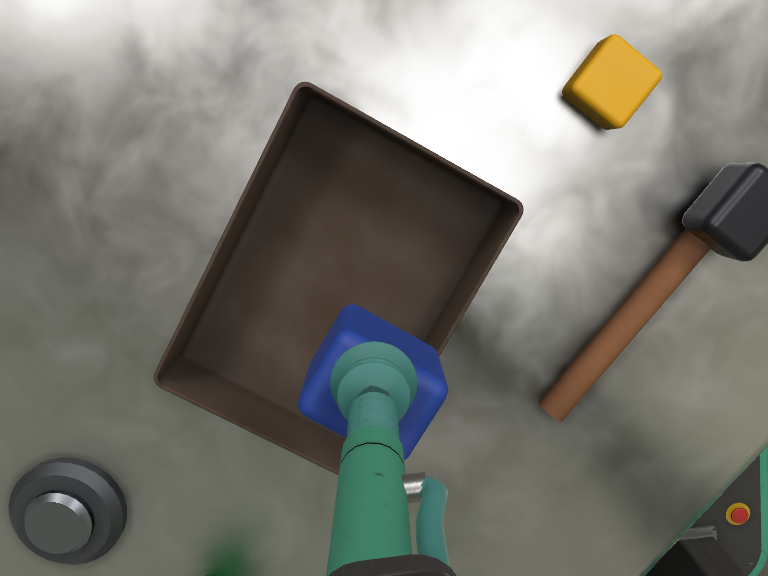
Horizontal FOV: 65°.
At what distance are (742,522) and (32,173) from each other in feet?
4.366

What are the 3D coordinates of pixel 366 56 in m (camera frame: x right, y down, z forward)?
(-0.012, -0.159, 0.416)

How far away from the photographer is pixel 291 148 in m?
0.423

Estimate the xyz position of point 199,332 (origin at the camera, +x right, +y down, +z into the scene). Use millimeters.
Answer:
(-137, 33, 451)

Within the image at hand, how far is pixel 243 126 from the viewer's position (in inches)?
16.76

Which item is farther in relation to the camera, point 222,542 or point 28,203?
point 222,542

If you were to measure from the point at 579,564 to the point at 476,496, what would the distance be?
107 mm

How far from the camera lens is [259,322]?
1.474 feet

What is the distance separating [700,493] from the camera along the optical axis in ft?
1.596

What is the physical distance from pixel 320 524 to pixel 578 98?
374 mm

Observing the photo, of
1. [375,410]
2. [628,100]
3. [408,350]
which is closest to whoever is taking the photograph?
[375,410]

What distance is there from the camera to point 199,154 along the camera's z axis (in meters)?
0.430

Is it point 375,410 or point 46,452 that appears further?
point 46,452

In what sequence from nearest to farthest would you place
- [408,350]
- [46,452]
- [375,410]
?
[375,410]
[408,350]
[46,452]

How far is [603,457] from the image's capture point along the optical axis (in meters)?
0.479

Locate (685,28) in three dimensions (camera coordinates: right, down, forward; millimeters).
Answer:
(205, -177, 414)

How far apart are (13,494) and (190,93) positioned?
337 millimetres

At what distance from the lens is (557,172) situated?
0.433 metres

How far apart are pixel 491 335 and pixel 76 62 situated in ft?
1.152

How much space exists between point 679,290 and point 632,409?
0.322 feet

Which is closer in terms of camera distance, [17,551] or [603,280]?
[603,280]

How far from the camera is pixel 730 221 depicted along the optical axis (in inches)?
15.35

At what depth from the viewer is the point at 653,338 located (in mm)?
459
